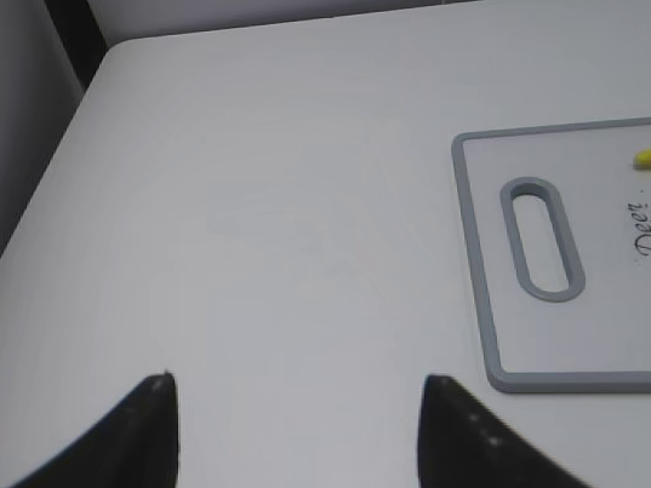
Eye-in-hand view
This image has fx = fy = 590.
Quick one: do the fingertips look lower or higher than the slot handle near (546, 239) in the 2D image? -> In the 2D image, the fingertips appear lower than the slot handle near (546, 239).
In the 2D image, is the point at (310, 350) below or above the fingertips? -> The point at (310, 350) appears above the fingertips in the 2D image.
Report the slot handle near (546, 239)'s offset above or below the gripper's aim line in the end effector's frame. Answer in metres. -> The up/down move of the end effector in its own frame that lines it up with the slot handle near (546, 239) is 0.057 metres down.
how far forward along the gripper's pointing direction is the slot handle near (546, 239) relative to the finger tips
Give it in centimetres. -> Only counting the approach direction, the slot handle near (546, 239) is forward of the fingertip plane by 29.2 centimetres.
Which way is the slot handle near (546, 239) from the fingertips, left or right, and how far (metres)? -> I need to move sideways to line up with the slot handle near (546, 239), and the move is 0.174 metres to the right.
